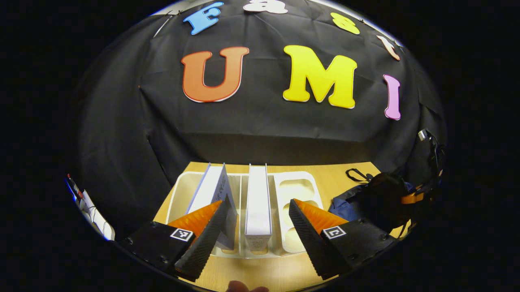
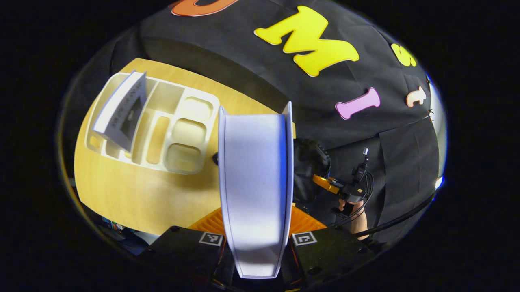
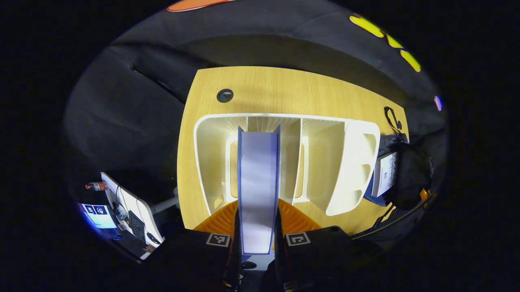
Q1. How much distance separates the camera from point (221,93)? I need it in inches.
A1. 14.1 in

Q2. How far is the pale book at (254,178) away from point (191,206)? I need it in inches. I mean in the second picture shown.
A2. 17.7 in

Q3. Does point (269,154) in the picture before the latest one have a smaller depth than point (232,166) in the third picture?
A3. Yes

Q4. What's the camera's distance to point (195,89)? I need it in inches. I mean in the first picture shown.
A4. 17.9 in

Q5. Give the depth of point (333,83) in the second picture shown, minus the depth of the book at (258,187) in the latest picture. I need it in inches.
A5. 13.4 in

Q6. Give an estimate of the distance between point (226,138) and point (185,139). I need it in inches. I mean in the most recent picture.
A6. 5.4 in

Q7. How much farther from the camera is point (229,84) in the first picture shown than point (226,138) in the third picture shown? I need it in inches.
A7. 4.6 in

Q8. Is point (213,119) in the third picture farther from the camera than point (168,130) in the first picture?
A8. No

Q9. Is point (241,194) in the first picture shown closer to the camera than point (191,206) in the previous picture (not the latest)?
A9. Yes

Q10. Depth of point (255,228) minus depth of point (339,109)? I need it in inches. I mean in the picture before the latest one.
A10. -20.9 in

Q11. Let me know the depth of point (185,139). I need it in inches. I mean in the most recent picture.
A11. 13.8 in

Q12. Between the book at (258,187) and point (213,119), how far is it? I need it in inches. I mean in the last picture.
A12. 5.5 in

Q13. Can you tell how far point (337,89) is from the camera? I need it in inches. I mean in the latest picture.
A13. 14.6 in

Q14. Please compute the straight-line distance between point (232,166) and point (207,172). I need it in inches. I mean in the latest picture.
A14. 5.3 in

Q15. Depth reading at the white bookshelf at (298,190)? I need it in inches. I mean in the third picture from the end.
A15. 10.4 in

